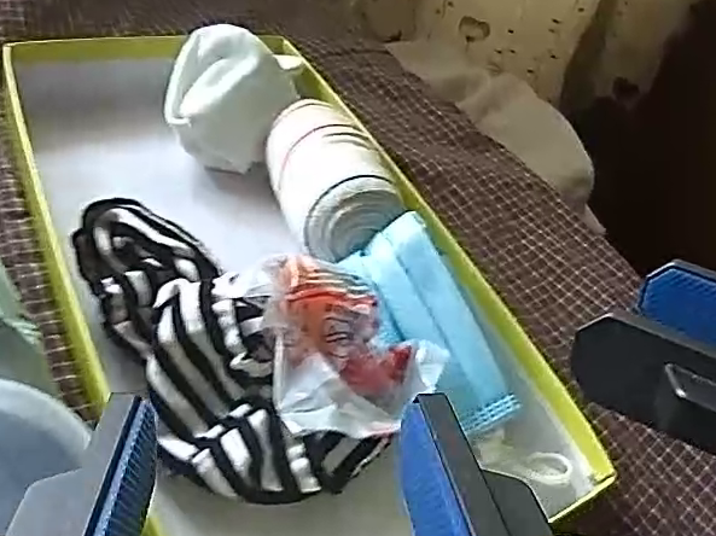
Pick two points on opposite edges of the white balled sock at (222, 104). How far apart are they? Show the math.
Real size ≈ 6.4 cm
Edges: (193, 157), (259, 38)
Apparent size = √((259 - 193)² + (157 - 38)²) = 136 px
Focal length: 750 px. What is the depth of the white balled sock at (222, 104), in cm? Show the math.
Distance from the camera = focal length · real size / apparent size = 750 · 6.4 / 136 = 35.3 cm
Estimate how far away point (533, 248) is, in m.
0.36
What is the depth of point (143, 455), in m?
0.11
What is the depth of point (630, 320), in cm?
12.8
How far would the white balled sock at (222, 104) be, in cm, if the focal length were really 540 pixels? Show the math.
Distance from the camera = focal length · real size / apparent size = 540 · 6.4 / 136 = 25.4 cm
